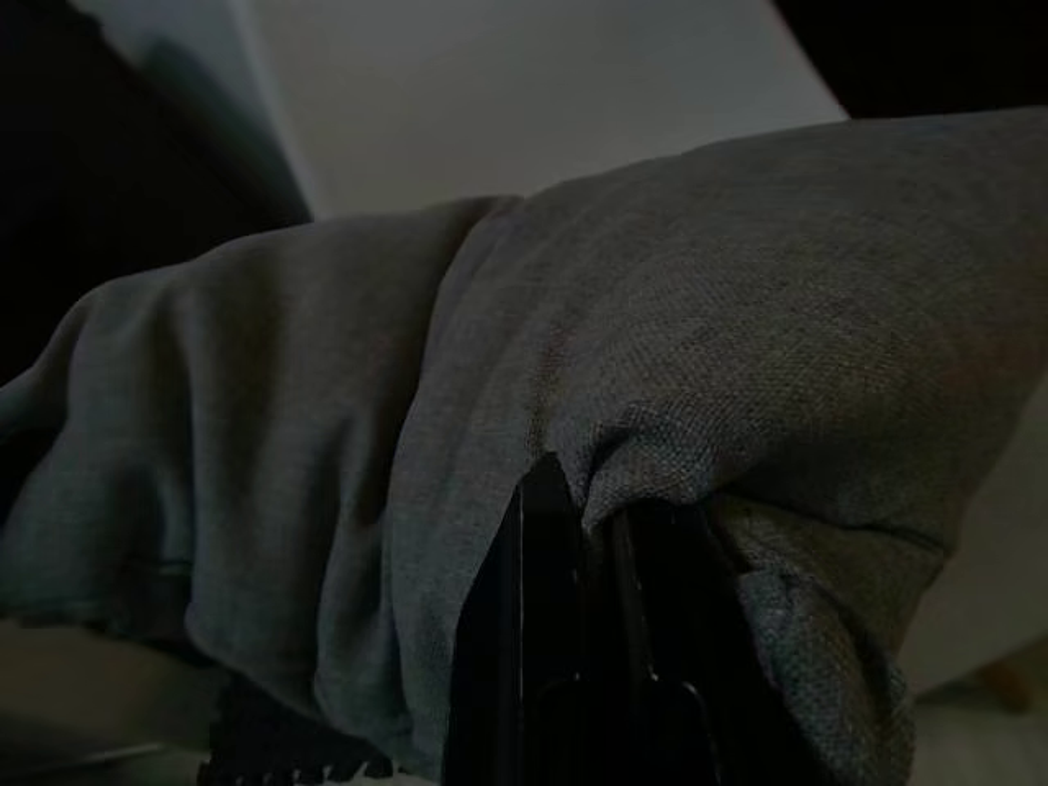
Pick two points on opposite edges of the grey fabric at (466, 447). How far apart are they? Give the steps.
True span ≈ 20.1 cm
Endpoints: (53, 447), (999, 447)
Apparent span = 999 - 53 = 946 px
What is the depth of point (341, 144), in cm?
46.9
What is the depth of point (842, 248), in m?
0.106
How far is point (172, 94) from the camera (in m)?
0.782
